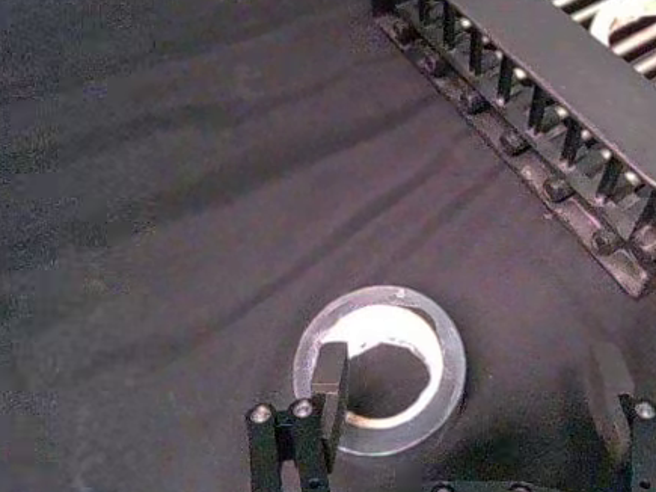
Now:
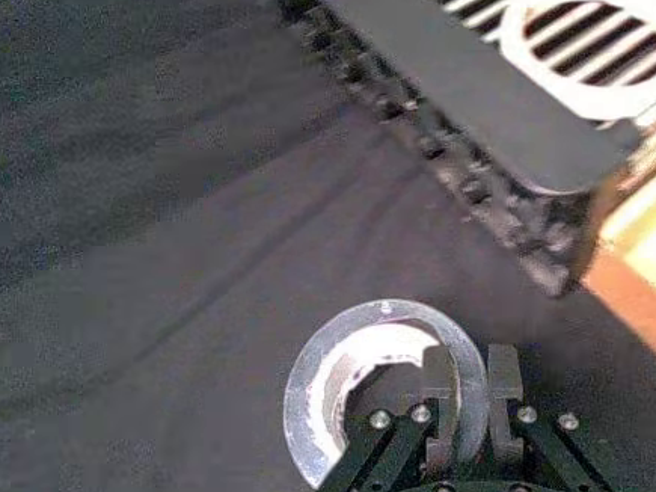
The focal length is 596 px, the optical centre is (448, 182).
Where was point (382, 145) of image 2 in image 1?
[466, 139]
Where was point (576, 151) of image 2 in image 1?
out of view
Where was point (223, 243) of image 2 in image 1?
[313, 219]
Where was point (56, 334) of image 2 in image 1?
[154, 291]
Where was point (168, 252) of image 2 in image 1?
[260, 223]
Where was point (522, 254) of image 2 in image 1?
[604, 253]
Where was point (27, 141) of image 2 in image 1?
[126, 108]
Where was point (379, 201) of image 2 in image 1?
[463, 191]
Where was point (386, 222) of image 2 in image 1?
[470, 212]
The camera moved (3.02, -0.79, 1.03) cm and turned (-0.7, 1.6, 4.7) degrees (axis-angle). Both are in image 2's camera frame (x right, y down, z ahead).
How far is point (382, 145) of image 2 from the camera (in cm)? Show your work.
Same point in image 1: (466, 139)
Lens distortion: small
Without the rotation = (466, 139) rotated by (0.7, -1.6, -4.7) degrees = (445, 131)
Shift in x = 445 - 382 = 63 px
Pixels from centre = 445 - 448 = -3 px
Depth = (focal length × move right - pixels from centre × move ahead) / shift = (596 × 3.02 - (-3) × 1.03) / 63 = (1799.92 - (-3.09)) / 63 = 1803.01 / 63 = 28.6 cm
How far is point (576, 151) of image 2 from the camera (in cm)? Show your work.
Same point in image 1: out of view, so can't triangulate
Depth ≈ 16.6 cm
